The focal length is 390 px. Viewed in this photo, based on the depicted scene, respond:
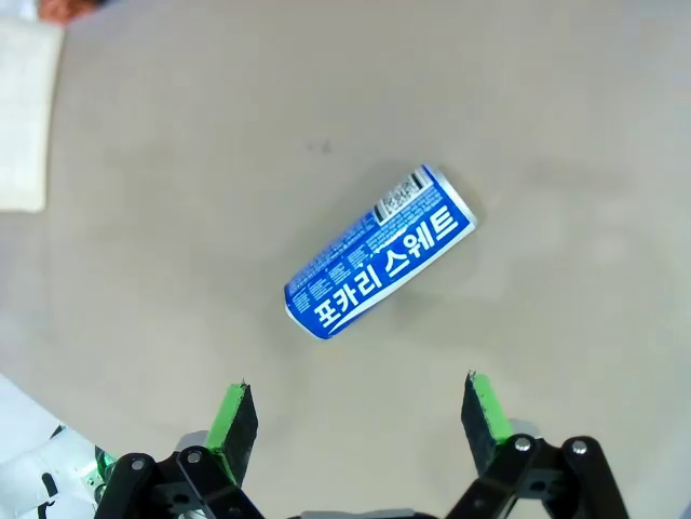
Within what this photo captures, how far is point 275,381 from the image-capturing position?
1.099 ft

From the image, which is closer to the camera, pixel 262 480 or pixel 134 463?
pixel 134 463

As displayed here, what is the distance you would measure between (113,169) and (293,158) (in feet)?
0.707

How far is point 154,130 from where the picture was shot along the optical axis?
1.116ft

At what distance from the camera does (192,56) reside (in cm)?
31.7

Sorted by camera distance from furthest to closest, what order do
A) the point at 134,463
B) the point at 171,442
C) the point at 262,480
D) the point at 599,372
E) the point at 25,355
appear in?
the point at 25,355 → the point at 171,442 → the point at 262,480 → the point at 599,372 → the point at 134,463

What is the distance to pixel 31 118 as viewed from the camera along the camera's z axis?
364 mm

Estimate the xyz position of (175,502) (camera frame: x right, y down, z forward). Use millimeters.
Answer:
(-48, 66, 91)

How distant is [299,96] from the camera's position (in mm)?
291

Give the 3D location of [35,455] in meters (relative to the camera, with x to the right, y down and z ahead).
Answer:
(-0.634, 0.384, 0.570)

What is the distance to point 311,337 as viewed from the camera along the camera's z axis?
1.041 ft

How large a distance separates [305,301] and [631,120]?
0.263m

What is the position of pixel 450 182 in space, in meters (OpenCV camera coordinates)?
(0.073, -0.059, 0.266)

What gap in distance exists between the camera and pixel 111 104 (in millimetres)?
357

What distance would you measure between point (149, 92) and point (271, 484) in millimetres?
411

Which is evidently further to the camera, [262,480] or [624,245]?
[262,480]

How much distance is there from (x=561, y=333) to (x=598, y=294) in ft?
0.127

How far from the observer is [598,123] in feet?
0.740

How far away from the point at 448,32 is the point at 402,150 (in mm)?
97

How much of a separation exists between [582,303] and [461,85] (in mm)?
175

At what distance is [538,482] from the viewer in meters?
0.089

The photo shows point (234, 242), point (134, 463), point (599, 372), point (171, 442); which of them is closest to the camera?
point (134, 463)

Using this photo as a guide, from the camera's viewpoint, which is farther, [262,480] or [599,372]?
[262,480]
